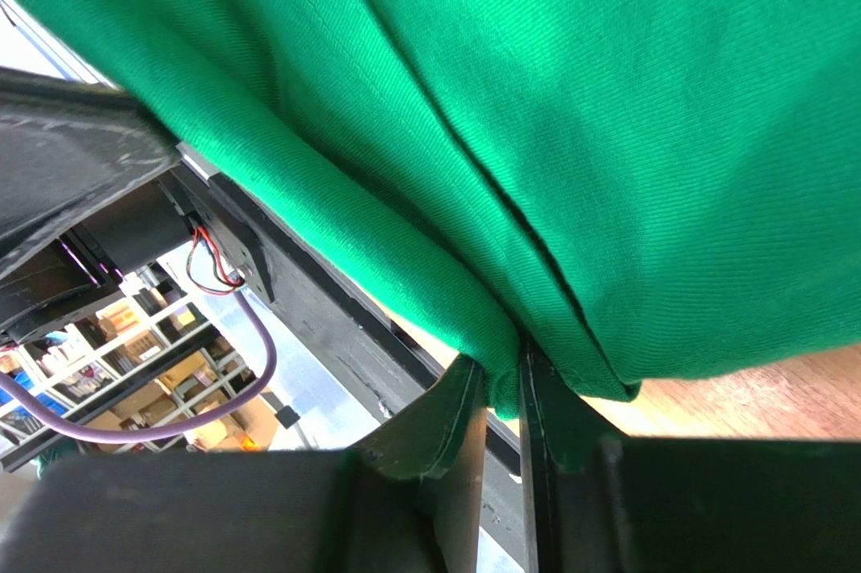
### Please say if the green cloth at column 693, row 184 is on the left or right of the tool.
Right

